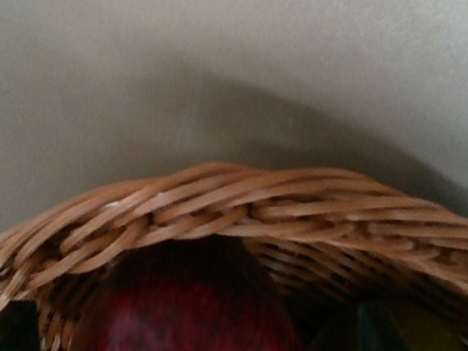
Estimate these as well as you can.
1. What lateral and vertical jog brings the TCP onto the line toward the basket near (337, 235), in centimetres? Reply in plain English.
3.8 cm to the right and 3.7 cm up, then it's aligned.
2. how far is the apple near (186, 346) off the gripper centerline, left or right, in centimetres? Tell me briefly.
Best guess: 0.1 cm to the left.
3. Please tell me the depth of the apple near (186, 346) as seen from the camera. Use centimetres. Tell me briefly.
Looks like 13.4 cm.
